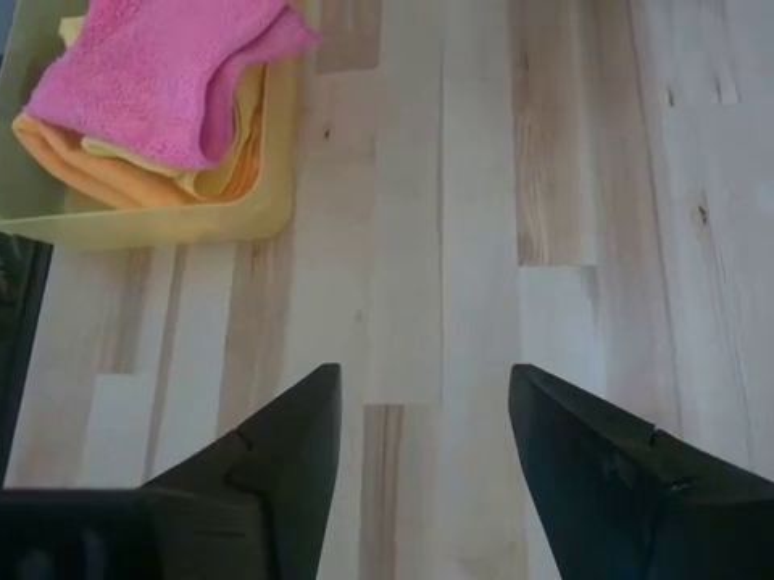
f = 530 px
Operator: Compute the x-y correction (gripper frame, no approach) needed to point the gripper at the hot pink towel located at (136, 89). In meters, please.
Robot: The move is 0.144 metres left and 0.061 metres up.
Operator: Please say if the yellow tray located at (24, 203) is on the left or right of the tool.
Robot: From what I can see, left.
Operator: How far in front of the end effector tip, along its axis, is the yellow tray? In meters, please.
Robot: It's 0.238 metres.
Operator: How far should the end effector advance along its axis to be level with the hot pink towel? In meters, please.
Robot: Roughly 0.210 metres ahead of the tips.
